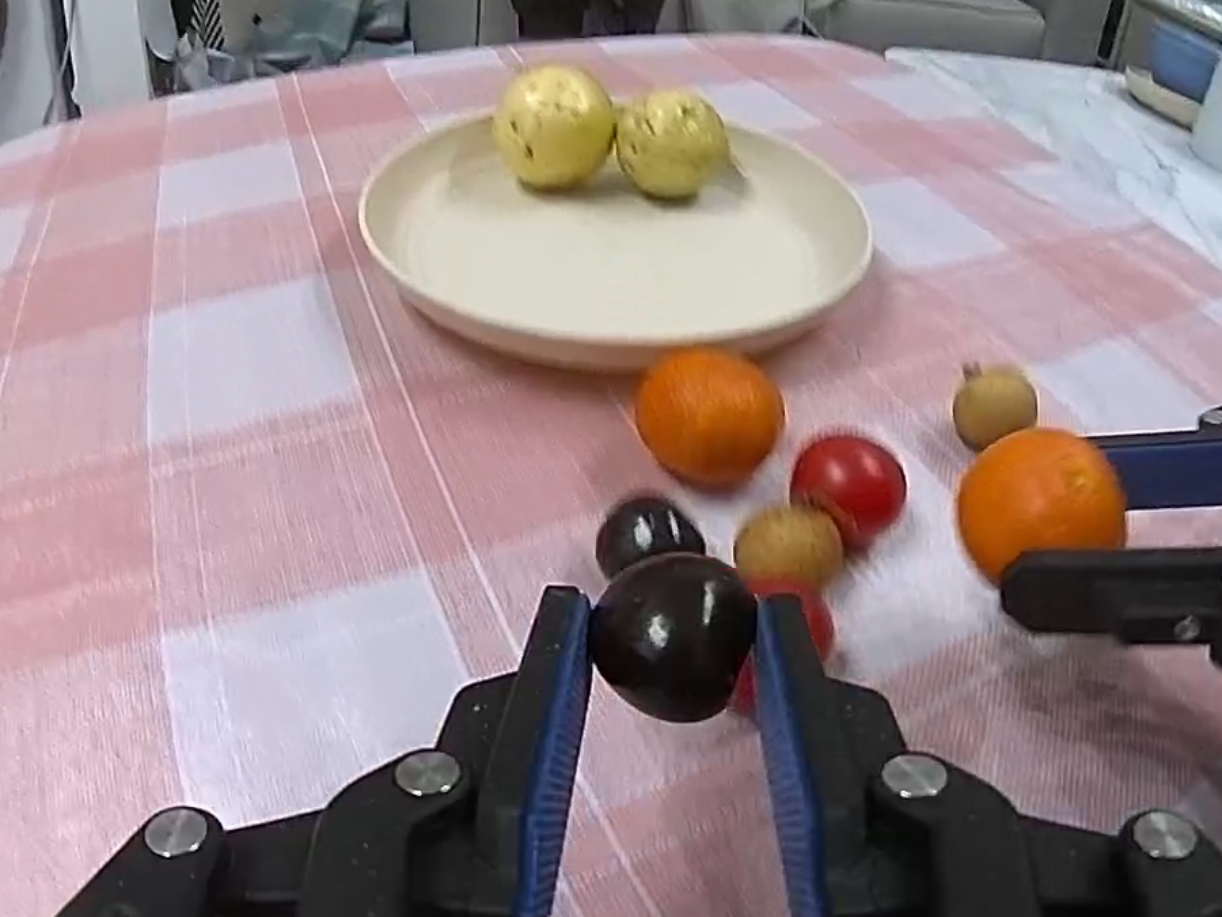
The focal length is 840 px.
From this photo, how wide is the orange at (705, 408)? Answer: Best guess: 3.9 cm.
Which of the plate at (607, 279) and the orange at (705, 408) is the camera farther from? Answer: The plate is the farther one.
